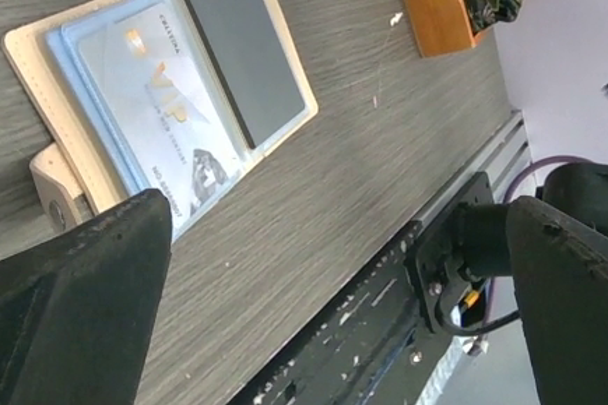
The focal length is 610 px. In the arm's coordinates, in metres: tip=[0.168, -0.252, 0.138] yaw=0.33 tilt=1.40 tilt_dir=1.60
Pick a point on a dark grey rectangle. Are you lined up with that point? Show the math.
Dark grey rectangle: pixel (225, 2)
Where the gripper would land if it went straight down: (34, 247)
Gap right in the image ≈ 0.069 m
Gap up in the image ≈ 0.132 m
Image right, in the arm's axes = (cos(yaw), sin(yaw)) = (cos(0.33), sin(0.33)) = (0.946, 0.324)
Image up, in the arm's axes = (-sin(yaw), cos(yaw)) = (-0.324, 0.946)
Move = gap right * image right + gap up * image up = 0.069 * (0.946, 0.324) + 0.132 * (-0.324, 0.946) = (0.023, 0.147) m
Target = tip + move = (0.168, -0.252) + (0.023, 0.147) = (0.191, -0.105) m
Length of the move = sqrt(0.023^2 + 0.147^2) = 0.149 m
Lined up (within 0.02 m)? 0.149 >= 0.02, so no
